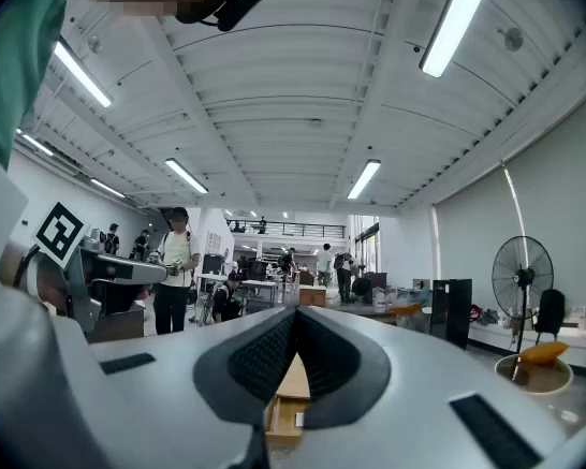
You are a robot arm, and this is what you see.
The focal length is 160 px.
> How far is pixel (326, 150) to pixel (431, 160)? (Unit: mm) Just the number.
1814
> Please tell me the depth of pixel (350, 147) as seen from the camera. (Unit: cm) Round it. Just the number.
200
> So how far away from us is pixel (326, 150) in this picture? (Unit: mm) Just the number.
2261
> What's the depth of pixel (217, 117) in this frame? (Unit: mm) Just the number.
1693
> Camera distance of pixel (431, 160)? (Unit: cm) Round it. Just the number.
200
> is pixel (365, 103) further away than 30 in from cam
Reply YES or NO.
YES
